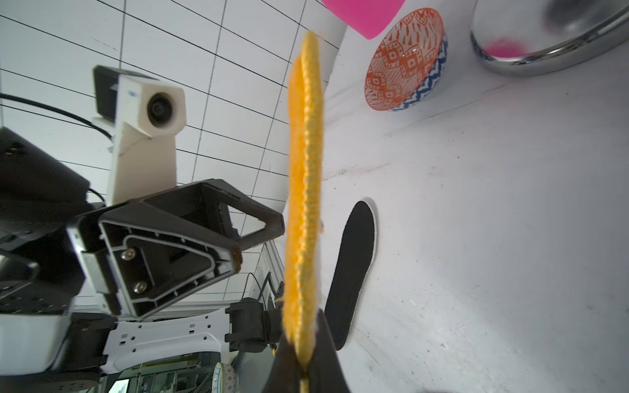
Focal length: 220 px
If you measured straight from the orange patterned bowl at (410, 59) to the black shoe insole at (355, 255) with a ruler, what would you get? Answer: about 28.3 cm
